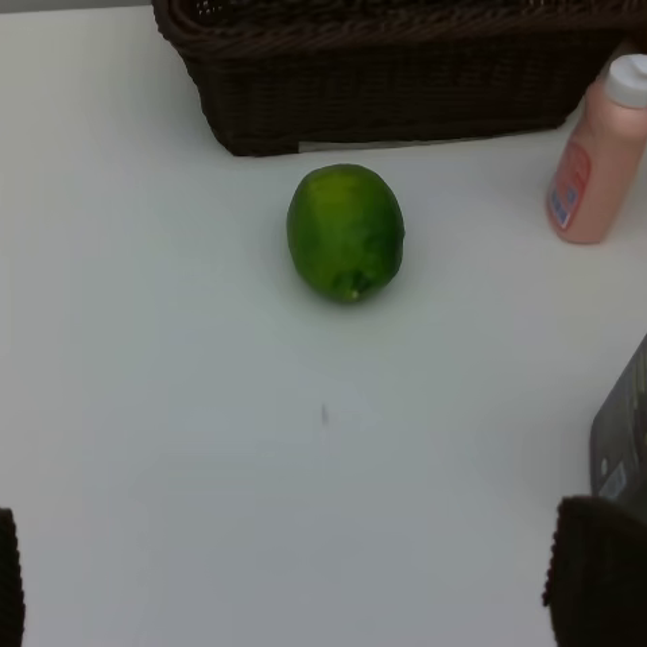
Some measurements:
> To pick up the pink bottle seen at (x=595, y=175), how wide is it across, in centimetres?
About 3.6 centimetres.
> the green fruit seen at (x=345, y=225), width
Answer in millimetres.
About 61 millimetres.
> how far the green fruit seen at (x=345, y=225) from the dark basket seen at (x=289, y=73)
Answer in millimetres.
About 101 millimetres.
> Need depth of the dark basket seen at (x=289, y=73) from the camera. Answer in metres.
About 0.457 metres.
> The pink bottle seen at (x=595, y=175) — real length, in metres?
About 0.110 metres.
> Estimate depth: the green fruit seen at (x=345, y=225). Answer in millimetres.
About 418 millimetres.
